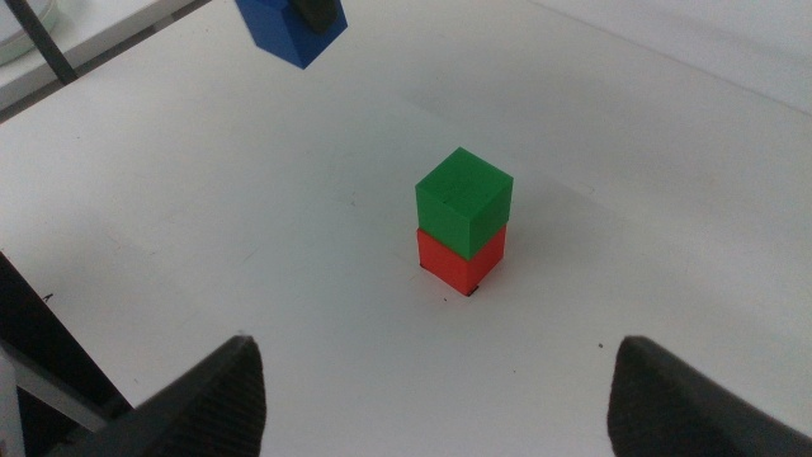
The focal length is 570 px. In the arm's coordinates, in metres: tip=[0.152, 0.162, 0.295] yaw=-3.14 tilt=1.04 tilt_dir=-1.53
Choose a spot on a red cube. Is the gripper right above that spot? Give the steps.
Red cube: at (459, 262)
Going straight down, the gripper lands: below the picture
Offset right in the picture ≈ 0.018 m
Offset up in the picture ≈ 0.202 m
Picture right, in the arm's axes = (cos(yaw), sin(yaw)) = (cos(-3.14), sin(-3.14)) = (-1.000, -0.002)
Picture up, in the arm's axes = (-sin(yaw), cos(yaw)) = (0.002, -1.000)
Move = offset right × picture right + offset up × picture up = 0.018 × (-1.000, -0.002) + 0.202 × (0.002, -1.000) = (-0.018, -0.202) m
Target = tip + move = (0.152, 0.162) + (-0.018, -0.202) = (0.134, -0.040) m
Distance to move = √((-0.018)² + (-0.202)²) = 0.203 m
Lined up (within 0.02 m)? 0.203 ≥ 0.02, so no
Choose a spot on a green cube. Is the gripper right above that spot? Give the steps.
Green cube: at (463, 197)
Going straight down, the gripper lands: below the picture
Offset right in the picture ≈ 0.020 m
Offset up in the picture ≈ 0.214 m
Picture right, in the arm's axes = (cos(yaw), sin(yaw)) = (cos(-3.14), sin(-3.14)) = (-1.000, -0.002)
Picture up, in the arm's axes = (-sin(yaw), cos(yaw)) = (0.002, -1.000)
Move = offset right × picture right + offset up × picture up = 0.020 × (-1.000, -0.002) + 0.214 × (0.002, -1.000) = (-0.020, -0.214) m
Target = tip + move = (0.152, 0.162) + (-0.020, -0.214) = (0.132, -0.052) m
Distance to move = √((-0.020)² + (-0.214)²) = 0.215 m
Lined up (within 0.02 m)? 0.215 ≥ 0.02, so no
